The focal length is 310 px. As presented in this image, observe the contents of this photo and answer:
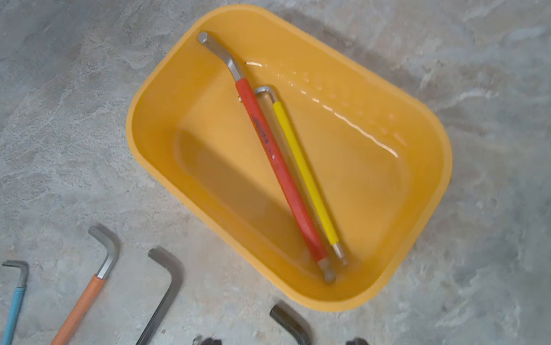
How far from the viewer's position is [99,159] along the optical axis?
353 mm

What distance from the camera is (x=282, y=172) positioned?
29.4cm

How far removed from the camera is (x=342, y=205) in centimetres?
28.8

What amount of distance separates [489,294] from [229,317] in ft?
0.73

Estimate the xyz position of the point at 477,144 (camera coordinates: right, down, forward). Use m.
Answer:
(0.189, -0.024, 0.287)

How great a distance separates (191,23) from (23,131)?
0.23 meters

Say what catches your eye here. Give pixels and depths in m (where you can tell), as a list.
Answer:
- red hex key (278, 167): 0.296 m
- yellow storage box (159, 162)

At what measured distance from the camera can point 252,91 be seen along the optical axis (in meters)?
0.32

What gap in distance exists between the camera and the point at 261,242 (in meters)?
0.29

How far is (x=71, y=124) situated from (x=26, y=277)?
0.522 feet

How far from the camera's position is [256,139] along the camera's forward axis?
32.2cm

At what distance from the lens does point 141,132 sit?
0.938 feet

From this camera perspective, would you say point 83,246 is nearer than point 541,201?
No

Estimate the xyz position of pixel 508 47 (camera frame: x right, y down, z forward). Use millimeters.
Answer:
(236, -118, 309)

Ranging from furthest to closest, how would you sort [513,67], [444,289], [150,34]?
[150,34] → [513,67] → [444,289]

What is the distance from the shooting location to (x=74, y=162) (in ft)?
1.18

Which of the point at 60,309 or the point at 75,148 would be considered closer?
the point at 60,309

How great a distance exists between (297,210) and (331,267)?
2.15 inches
